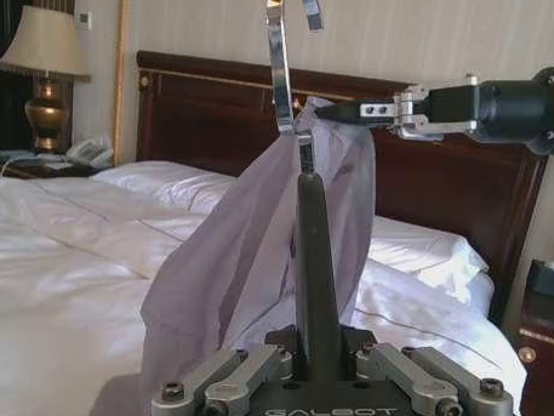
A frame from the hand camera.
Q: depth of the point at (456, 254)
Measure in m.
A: Somewhere near 1.553 metres.
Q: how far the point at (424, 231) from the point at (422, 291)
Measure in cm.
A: About 63.2 centimetres.
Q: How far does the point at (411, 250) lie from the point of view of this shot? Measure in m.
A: Roughly 1.531 metres.
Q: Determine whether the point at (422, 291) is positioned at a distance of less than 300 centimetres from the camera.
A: yep
